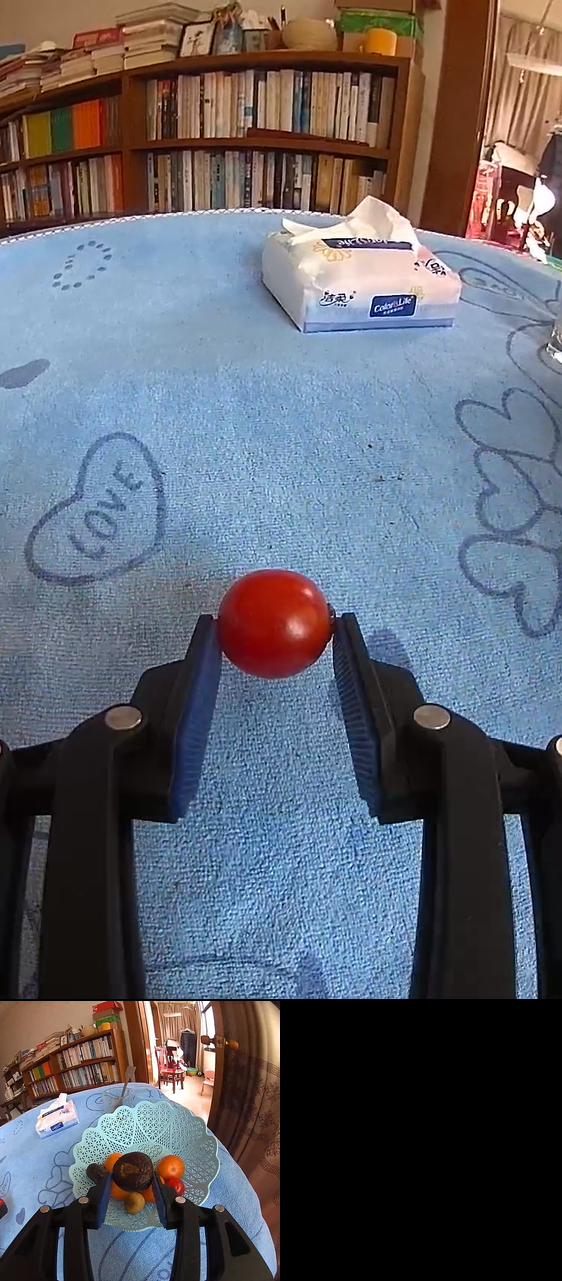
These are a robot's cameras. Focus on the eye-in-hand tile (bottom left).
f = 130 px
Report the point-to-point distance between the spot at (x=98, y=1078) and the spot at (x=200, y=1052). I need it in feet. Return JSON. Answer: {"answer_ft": 12.4}
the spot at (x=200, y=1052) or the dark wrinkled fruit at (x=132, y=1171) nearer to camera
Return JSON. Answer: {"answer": "dark wrinkled fruit at (x=132, y=1171)"}
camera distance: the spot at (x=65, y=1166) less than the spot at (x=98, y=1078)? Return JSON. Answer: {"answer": true}
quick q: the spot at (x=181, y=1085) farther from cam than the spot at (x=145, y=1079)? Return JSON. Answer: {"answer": true}
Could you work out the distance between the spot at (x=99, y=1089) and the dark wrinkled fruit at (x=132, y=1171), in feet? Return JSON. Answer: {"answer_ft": 1.4}
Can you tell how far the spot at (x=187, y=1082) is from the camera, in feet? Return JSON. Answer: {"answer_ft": 9.8}
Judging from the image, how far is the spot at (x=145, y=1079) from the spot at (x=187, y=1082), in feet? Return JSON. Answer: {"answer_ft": 7.3}
